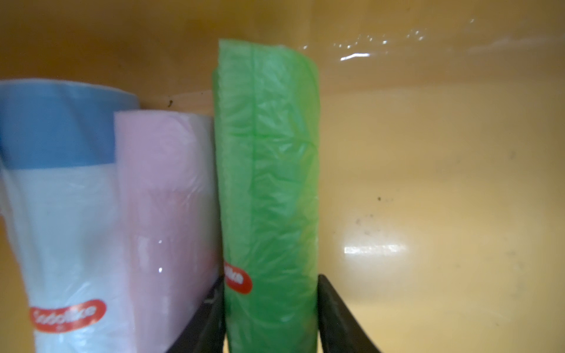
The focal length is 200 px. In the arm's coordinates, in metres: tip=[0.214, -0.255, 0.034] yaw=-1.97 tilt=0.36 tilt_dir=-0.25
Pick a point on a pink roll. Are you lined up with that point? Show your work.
Pink roll: at (165, 199)
Where the gripper would land: (273, 282)
Offset right in the picture ≈ -0.039 m
Offset up in the picture ≈ 0.043 m
Picture right, in the arm's axes = (cos(yaw), sin(yaw)) = (cos(-1.97), sin(-1.97)) = (-0.389, -0.921)
Picture up, in the arm's axes = (-sin(yaw), cos(yaw)) = (0.921, -0.389)
Move = offset right * picture right + offset up * picture up = -0.039 * (-0.389, -0.921) + 0.043 * (0.921, -0.389) = (0.055, 0.019) m
New position = tip + move = (0.214, -0.255) + (0.055, 0.019) = (0.269, -0.236) m
Distance to move = sqrt(0.055^2 + 0.019^2) = 0.058 m
Lined up (within 0.02 m)? 0.058 >= 0.02, so no
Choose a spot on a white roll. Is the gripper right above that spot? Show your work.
White roll: at (61, 229)
Where the gripper would land: (273, 282)
Offset right in the picture ≈ -0.077 m
Offset up in the picture ≈ 0.033 m
Picture right, in the arm's axes = (cos(yaw), sin(yaw)) = (cos(-1.97), sin(-1.97)) = (-0.389, -0.921)
Picture up, in the arm's axes = (-sin(yaw), cos(yaw)) = (0.921, -0.389)
Move = offset right * picture right + offset up * picture up = -0.077 * (-0.389, -0.921) + 0.033 * (0.921, -0.389) = (0.060, 0.058) m
New position = tip + move = (0.214, -0.255) + (0.060, 0.058) = (0.274, -0.197) m
Distance to move = sqrt(0.060^2 + 0.058^2) = 0.083 m
Lined up (within 0.02 m)? 0.083 >= 0.02, so no
